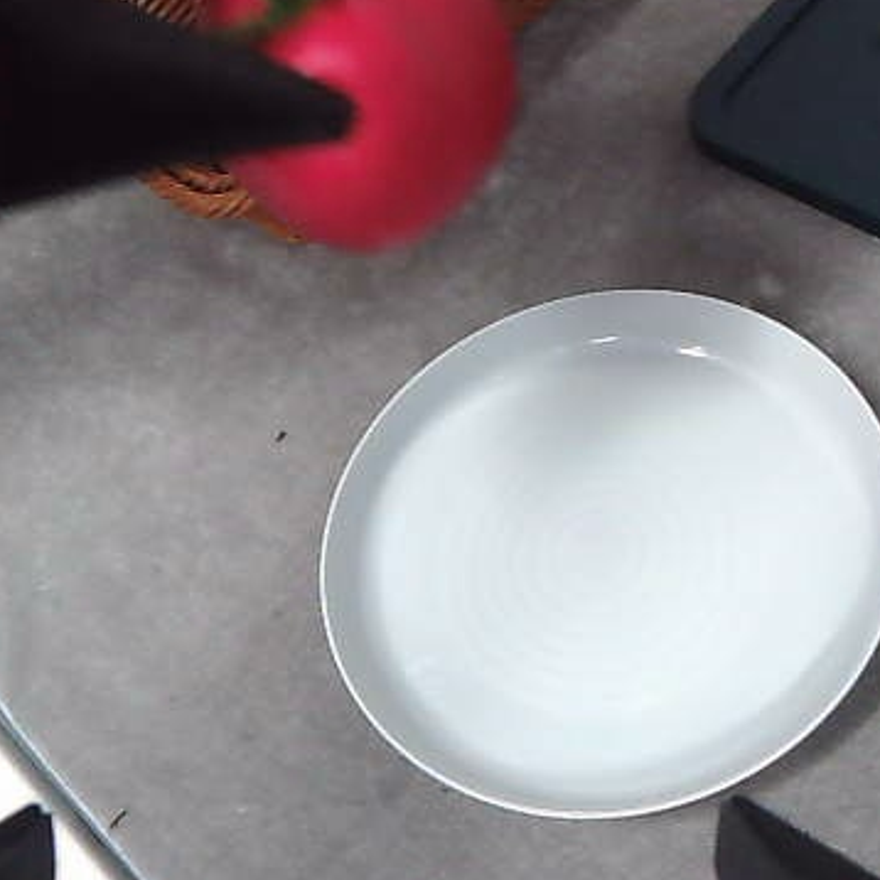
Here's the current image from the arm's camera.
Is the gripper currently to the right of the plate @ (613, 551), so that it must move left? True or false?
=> False.
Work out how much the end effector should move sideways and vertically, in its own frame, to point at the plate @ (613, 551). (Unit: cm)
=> right 7.5 / down 5.5
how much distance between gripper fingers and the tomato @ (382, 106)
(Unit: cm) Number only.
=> 19.3
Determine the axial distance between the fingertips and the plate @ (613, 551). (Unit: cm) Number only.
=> 24.0
